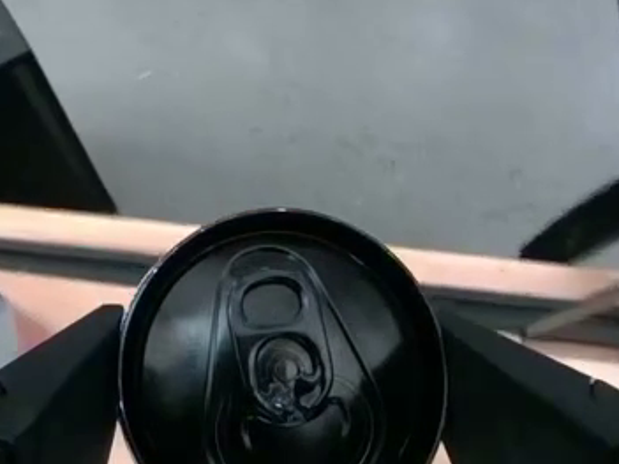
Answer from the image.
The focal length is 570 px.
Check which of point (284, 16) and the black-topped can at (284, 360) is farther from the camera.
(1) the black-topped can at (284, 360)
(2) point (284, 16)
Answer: 2
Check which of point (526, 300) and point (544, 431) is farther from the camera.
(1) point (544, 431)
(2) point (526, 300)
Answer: 2
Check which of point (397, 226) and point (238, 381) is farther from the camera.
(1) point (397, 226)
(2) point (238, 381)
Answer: 1
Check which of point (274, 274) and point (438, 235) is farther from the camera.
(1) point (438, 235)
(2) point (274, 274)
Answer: 1
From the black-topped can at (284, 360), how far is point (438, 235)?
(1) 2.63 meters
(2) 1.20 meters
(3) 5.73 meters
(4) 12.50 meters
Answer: 2
